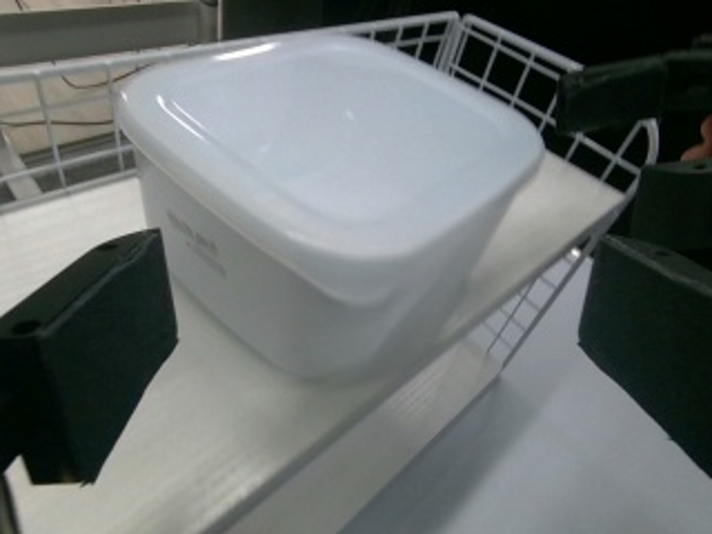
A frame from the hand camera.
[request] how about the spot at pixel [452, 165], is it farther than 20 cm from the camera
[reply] No
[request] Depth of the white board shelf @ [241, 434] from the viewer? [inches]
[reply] Estimated at 5.6 in.
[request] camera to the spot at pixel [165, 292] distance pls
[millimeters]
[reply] Roughly 98 mm from the viewpoint.
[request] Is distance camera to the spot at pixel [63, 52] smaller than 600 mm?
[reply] No
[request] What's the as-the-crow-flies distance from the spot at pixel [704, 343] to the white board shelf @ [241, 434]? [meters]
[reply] approx 0.118 m
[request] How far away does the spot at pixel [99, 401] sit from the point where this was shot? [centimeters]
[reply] That's 7.7 cm.
